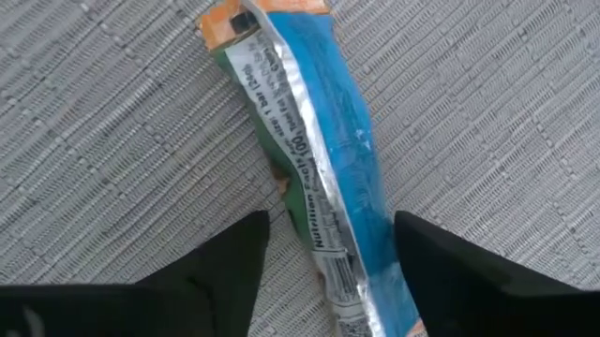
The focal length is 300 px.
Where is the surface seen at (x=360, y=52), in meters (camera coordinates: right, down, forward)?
(0.019, -0.038, 0.098)

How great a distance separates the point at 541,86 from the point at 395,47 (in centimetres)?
5.9

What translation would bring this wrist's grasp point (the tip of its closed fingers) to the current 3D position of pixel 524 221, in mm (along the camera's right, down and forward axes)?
(78, 2, 10)

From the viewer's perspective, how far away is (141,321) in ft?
0.127

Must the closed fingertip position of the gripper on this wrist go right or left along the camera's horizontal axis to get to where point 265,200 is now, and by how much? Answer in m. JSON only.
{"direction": "left", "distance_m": 0.022}

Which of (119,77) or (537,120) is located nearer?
(119,77)

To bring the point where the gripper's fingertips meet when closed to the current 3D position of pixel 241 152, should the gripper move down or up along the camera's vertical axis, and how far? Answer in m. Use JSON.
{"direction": "up", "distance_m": 0.024}

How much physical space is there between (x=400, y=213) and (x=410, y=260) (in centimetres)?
1.7

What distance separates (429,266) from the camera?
8.1 centimetres

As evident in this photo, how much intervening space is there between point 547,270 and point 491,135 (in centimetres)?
6.5

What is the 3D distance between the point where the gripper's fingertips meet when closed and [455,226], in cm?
4.8

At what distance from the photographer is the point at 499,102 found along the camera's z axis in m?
0.108

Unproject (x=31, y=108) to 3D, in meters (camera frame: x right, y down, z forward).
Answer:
(-0.078, -0.018, 0.087)

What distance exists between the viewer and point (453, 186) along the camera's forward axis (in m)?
0.111

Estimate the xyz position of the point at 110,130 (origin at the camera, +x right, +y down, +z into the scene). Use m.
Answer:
(-0.058, -0.012, 0.091)

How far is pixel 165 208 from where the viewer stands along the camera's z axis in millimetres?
98

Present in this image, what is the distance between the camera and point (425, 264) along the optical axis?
0.274 feet

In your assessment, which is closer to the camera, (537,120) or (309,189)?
(309,189)

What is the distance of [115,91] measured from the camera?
0.090 meters

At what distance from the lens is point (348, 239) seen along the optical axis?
86mm

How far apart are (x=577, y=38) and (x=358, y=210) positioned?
4.08 inches

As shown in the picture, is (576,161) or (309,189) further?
(576,161)

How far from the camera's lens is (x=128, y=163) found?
9.4 centimetres

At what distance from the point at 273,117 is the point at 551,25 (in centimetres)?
10.5

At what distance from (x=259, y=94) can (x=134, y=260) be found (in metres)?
0.069
